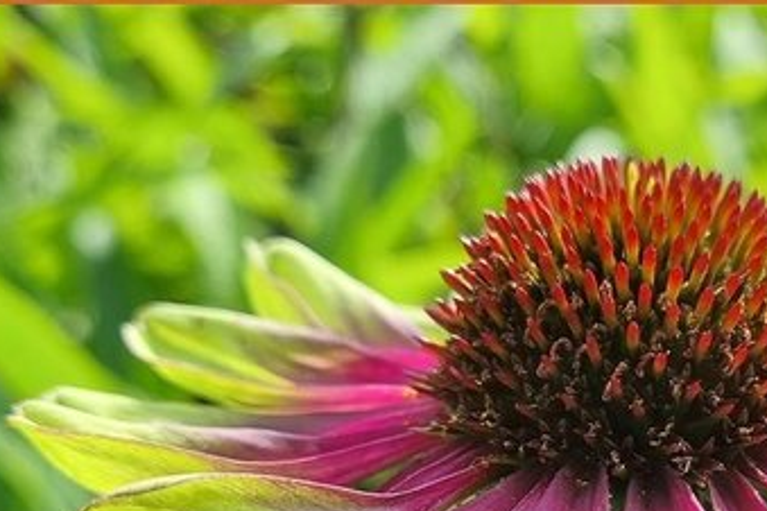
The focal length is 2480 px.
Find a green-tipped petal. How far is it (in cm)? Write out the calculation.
Position in the image: (209, 439)
Opposite edges: (10, 421), (431, 444)
Size in the image = √((431 − 10)² + (444 − 421)²) = 422 px
Actual size ≈ 3.4 cm
Distance = focal length × actual size ÷ size in the image = 2480 × 3.4 ÷ 422 = 20.0 cm
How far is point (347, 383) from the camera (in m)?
0.21
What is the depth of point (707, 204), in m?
0.20
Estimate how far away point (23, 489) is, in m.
0.29
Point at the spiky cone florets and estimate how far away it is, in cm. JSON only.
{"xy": [636, 326], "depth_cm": 19.0}
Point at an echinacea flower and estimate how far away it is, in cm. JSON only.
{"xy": [612, 487], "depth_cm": 18.7}
